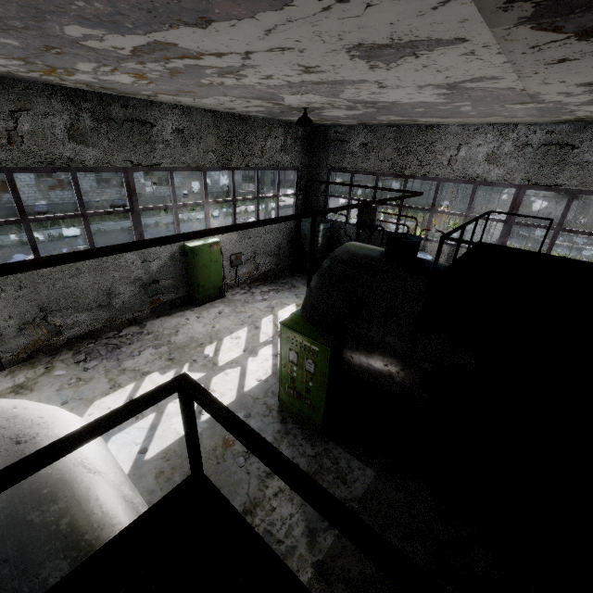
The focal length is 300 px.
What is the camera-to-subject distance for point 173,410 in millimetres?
7145

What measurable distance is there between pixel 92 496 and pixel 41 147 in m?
8.51

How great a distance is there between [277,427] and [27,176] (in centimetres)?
3064

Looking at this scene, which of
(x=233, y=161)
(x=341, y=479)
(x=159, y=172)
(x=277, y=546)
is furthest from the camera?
(x=159, y=172)

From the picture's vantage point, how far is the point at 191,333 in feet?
33.2

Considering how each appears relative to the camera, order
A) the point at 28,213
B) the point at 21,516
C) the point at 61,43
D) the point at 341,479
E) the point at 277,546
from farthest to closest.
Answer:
the point at 28,213
the point at 341,479
the point at 277,546
the point at 61,43
the point at 21,516

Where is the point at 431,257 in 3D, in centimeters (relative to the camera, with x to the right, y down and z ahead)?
(548, -160, 1205)

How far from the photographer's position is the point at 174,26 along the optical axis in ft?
10.8

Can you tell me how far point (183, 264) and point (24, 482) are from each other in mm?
9680

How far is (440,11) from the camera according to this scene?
2652mm

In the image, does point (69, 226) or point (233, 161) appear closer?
point (233, 161)

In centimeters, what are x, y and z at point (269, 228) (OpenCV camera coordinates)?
(-131, -326, 1419)

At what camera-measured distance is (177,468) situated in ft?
19.2

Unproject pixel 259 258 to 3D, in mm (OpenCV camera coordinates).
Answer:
(-1770, -1859, 14336)

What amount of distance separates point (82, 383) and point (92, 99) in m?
7.42

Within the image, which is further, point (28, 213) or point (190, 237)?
point (28, 213)

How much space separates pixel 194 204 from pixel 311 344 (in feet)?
25.5

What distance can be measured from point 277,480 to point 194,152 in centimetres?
1015

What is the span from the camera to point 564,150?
915cm

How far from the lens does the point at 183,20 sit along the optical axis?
10.3ft

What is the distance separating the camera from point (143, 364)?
857 cm

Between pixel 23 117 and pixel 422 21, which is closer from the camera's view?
pixel 422 21

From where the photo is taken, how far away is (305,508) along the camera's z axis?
17.4ft
